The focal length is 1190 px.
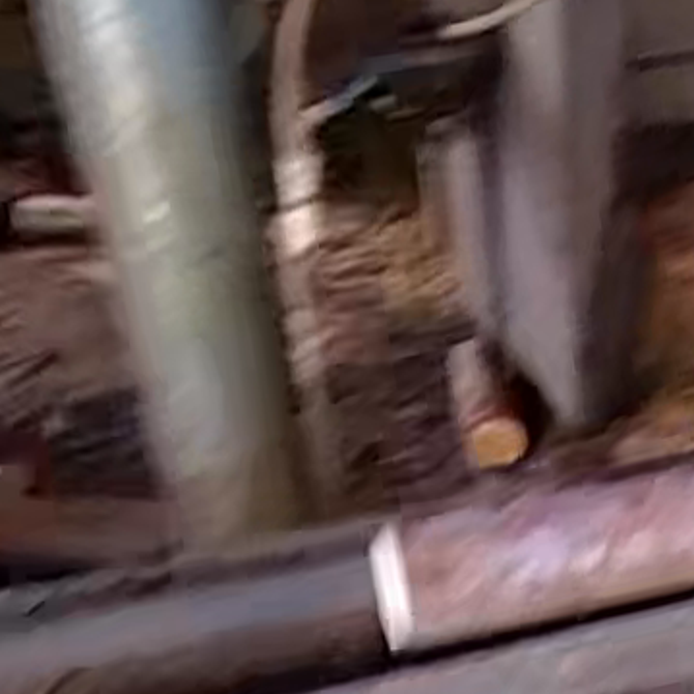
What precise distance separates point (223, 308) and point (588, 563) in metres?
0.733

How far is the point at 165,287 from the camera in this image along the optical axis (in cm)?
126.6

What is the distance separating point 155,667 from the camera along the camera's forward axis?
2.389ft

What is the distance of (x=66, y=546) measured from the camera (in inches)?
95.72

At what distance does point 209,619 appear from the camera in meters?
0.744

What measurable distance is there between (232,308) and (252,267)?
0.052m

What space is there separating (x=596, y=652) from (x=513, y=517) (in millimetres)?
92

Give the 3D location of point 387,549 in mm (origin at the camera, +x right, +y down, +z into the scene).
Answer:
(23, 117, 681)

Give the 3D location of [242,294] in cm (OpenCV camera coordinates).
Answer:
(-11.1, -5.4, 134.6)

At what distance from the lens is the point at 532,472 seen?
2.836 m

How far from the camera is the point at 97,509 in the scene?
2427mm

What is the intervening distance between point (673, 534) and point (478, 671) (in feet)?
0.477

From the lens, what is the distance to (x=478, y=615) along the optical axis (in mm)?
672

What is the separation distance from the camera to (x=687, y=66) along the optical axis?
7.589 ft

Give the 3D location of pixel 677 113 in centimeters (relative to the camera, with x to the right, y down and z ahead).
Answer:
(66.8, -47.1, 241.6)

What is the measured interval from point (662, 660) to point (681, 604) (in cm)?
3.7

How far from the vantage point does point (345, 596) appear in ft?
2.428
